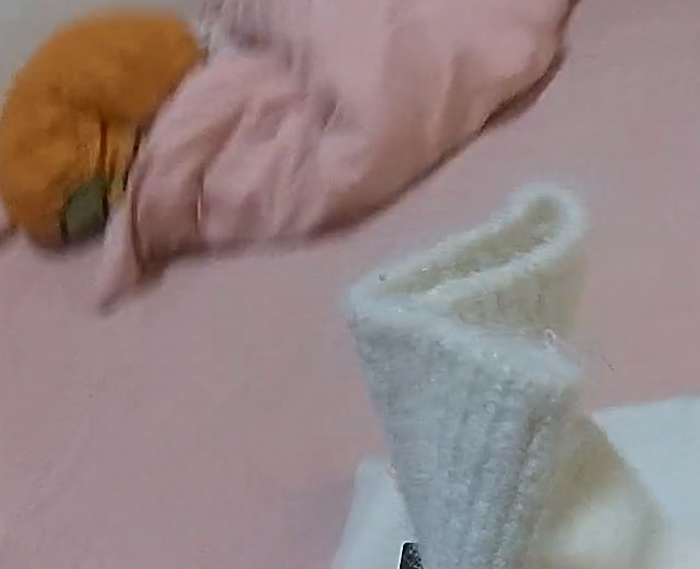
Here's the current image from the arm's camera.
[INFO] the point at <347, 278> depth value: 47.4 centimetres
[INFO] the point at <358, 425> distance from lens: 36.0 centimetres
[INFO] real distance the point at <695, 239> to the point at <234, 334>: 32.1 centimetres
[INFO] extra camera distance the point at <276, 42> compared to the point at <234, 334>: 12.3 centimetres
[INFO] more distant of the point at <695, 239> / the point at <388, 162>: the point at <388, 162>
